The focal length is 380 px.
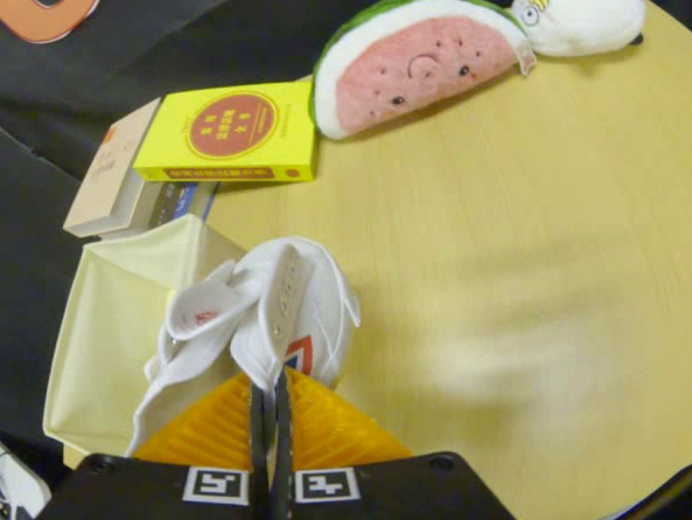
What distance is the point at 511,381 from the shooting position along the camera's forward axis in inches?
10.98

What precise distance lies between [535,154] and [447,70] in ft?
0.489

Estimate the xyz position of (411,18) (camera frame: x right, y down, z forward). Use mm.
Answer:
(89, -303, 336)

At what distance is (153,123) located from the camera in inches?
19.25

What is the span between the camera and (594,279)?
0.285 metres

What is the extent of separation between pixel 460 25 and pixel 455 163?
0.613 feet

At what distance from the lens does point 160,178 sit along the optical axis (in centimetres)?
47.8

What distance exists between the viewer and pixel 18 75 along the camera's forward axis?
0.508 m

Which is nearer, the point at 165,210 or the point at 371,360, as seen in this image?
the point at 371,360

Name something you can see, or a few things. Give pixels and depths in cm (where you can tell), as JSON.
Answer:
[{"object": "yellow carton", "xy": [231, 131], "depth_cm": 46.9}, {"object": "wooden table", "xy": [550, 243], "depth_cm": 32.1}, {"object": "white plush", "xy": [579, 11]}, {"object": "white shoe", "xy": [270, 313]}, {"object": "cream fabric storage box", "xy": [112, 337], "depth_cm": 35.8}, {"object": "watermelon-slice plush", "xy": [419, 60], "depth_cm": 36.2}]

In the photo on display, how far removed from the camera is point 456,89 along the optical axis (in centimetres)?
40.1

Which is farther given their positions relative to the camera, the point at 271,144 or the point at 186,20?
the point at 186,20

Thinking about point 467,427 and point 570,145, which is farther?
point 570,145

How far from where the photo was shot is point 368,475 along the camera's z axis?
0.075 metres

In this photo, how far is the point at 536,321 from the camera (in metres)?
0.295

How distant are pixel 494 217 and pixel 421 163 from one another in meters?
0.122

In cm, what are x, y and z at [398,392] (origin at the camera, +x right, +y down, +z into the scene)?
(5.0, 13.5, 31.4)

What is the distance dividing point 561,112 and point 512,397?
359 millimetres
